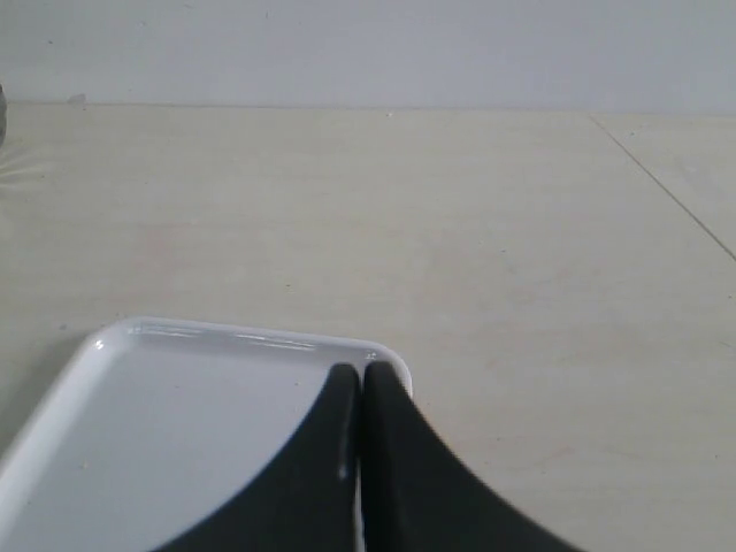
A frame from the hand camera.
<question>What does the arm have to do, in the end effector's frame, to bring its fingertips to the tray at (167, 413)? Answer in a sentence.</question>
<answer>You'd move 0.106 m to the left, 0.121 m down and 0.163 m forward.</answer>
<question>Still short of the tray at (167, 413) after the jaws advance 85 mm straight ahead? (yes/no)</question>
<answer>yes</answer>
